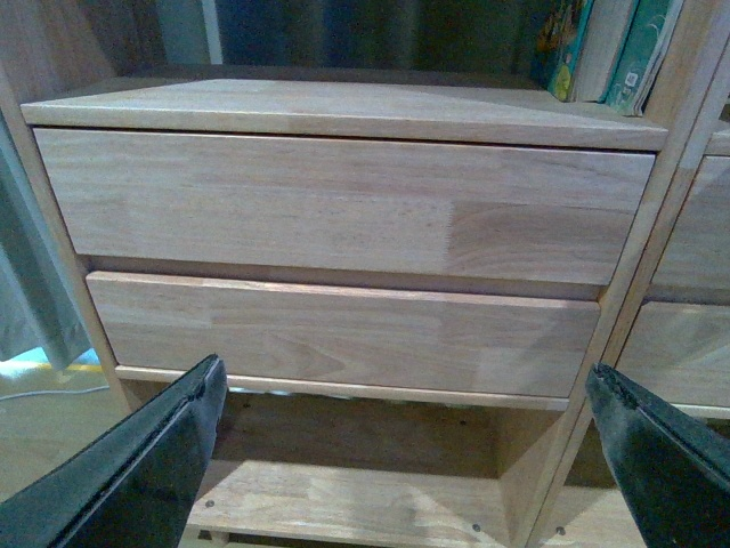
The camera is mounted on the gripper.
Q: Along the approach direction, how far is the drawer fronts past the fingertips?
A: 0.324 metres.
Q: Give the lateral move that would center the gripper on the drawer fronts.
A: Left by 0.029 metres.
